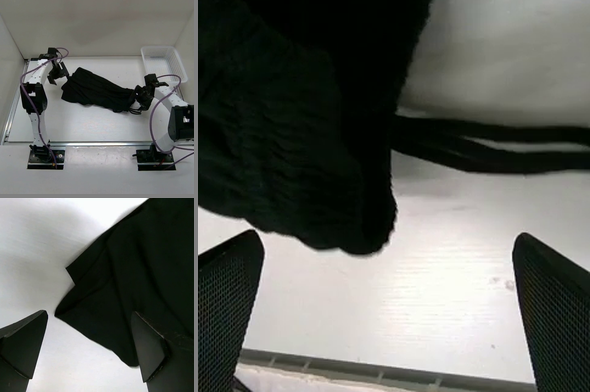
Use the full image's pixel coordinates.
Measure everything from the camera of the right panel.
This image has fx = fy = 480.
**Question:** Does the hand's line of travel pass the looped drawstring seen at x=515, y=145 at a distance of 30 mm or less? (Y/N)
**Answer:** N

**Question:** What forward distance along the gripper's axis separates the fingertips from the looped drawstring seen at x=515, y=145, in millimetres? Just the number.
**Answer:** 45

